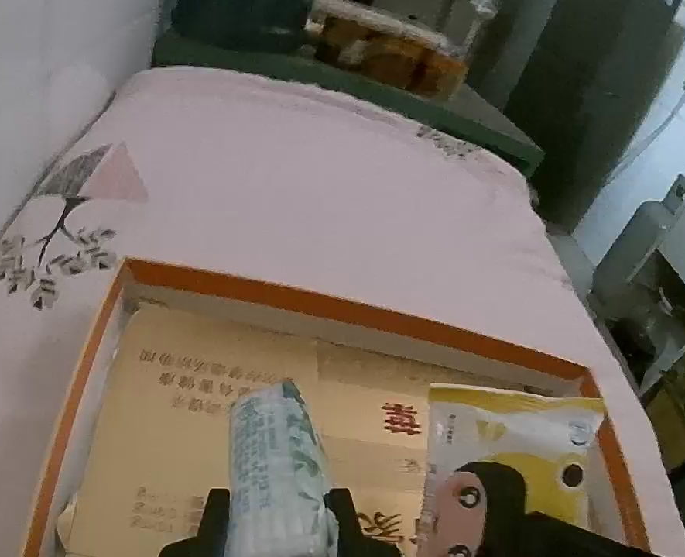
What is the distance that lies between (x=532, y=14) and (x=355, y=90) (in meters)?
1.343

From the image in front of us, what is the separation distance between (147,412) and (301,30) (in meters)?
0.850

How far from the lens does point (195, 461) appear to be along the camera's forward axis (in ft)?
0.583

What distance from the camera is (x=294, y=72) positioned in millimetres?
798

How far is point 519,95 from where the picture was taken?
1.765 meters

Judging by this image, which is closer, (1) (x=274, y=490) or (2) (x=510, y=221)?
(1) (x=274, y=490)

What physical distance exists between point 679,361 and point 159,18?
1445mm

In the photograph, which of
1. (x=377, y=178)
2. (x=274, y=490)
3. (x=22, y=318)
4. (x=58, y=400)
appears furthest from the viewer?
(x=377, y=178)

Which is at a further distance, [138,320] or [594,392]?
[594,392]

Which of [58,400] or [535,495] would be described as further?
[58,400]

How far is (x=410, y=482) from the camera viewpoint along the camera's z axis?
0.207 meters

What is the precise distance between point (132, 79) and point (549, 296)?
533mm

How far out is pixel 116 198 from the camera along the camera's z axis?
0.309m

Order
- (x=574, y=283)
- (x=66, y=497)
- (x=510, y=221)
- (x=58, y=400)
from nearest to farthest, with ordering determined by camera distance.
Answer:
(x=66, y=497), (x=58, y=400), (x=510, y=221), (x=574, y=283)

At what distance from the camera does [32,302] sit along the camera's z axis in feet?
0.701

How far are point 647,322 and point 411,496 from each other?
1467 millimetres

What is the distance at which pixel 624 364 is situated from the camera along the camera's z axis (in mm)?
1296

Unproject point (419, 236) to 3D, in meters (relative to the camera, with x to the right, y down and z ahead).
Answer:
(0.066, -0.037, 0.405)

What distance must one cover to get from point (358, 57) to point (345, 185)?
1.800ft

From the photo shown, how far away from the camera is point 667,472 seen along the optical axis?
3.307 ft

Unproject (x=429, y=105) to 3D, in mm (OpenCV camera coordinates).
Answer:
(172, -336, 864)

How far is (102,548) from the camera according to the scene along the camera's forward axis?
135 mm

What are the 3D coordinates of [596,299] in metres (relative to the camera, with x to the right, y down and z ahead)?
(0.944, 0.032, 1.592)
